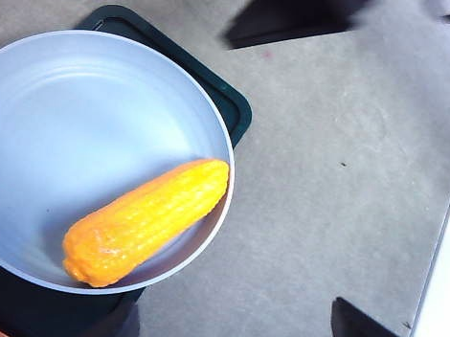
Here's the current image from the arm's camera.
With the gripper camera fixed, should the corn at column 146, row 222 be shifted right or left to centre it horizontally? Right
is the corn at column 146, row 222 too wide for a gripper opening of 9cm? No
